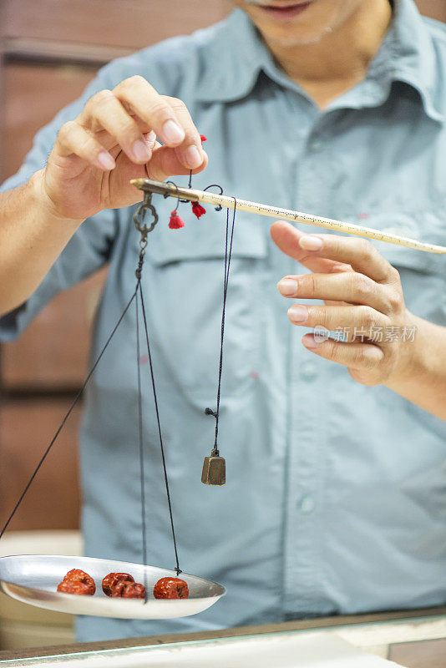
How long would the metal hook located at <142, 216> be if I held it up to a ruler? Answer in a sentence.
The estimate for the length of the metal hook located at <142, 216> is 3.5 cm.
open gripper how much for the metal hook located at <142, 216>? Answer in a sentence.
The width across the metal hook located at <142, 216> works out to 1.8 cm.
Depth-wise, which is further back, the metal hook located at <142, 216> or the shirt pocket flap located at <206, 238>? Answer in a sentence.
For the metal hook located at <142, 216> versus the shirt pocket flap located at <206, 238>, the deeper object is the shirt pocket flap.
